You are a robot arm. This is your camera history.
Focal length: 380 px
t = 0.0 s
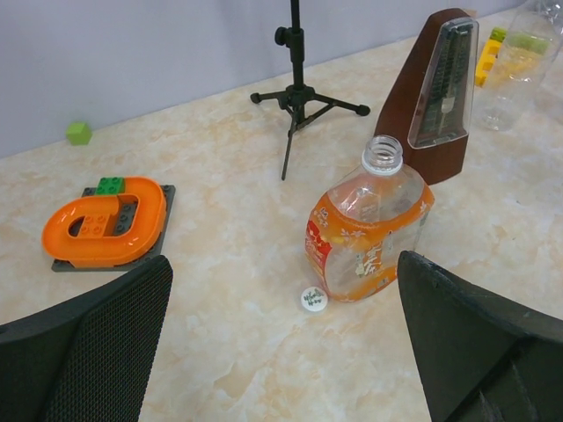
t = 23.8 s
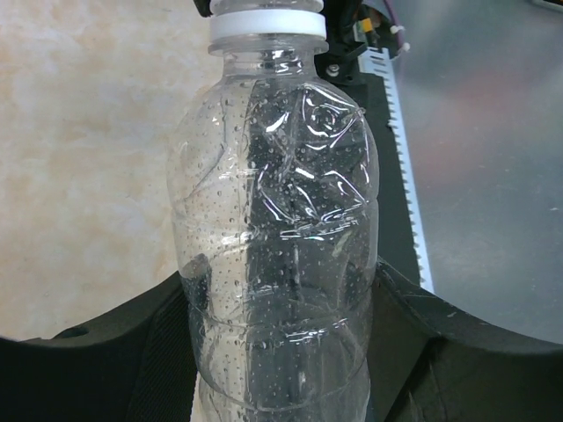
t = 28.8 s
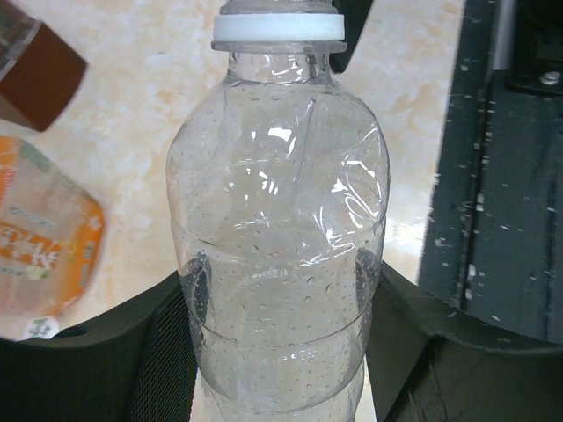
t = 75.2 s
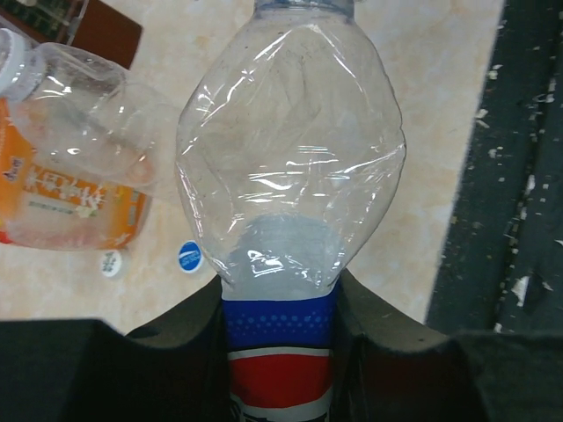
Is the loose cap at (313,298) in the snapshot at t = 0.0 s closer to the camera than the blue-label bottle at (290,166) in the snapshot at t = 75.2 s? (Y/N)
N
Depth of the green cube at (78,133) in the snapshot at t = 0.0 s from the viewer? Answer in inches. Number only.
23.0
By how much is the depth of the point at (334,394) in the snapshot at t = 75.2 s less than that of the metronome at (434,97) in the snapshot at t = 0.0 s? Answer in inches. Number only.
12.7
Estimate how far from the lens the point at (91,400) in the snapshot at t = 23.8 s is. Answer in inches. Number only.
2.2
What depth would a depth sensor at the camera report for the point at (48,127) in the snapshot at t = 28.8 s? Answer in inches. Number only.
15.3
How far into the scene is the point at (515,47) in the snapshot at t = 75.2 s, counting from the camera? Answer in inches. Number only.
10.1
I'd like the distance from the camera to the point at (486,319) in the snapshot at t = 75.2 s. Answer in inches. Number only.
9.1
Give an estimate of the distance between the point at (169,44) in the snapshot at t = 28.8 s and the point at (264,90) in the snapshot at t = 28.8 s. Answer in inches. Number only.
14.9
